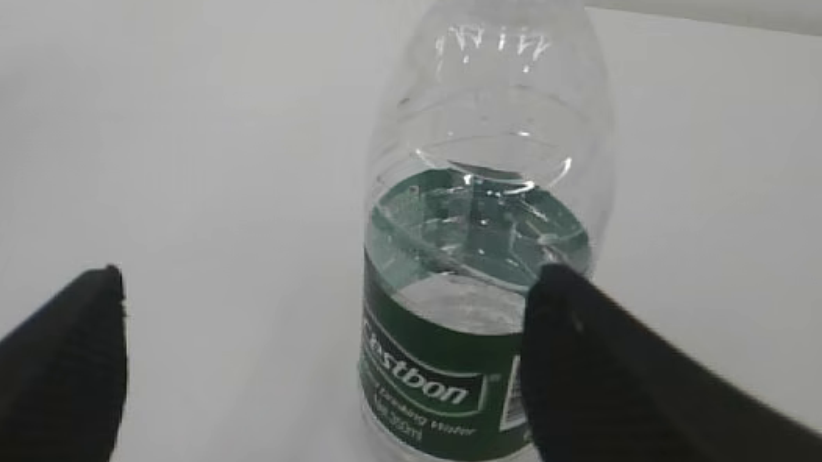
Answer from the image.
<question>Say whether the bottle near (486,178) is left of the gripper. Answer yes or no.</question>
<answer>no</answer>
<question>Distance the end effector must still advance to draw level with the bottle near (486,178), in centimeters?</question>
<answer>4.6</answer>
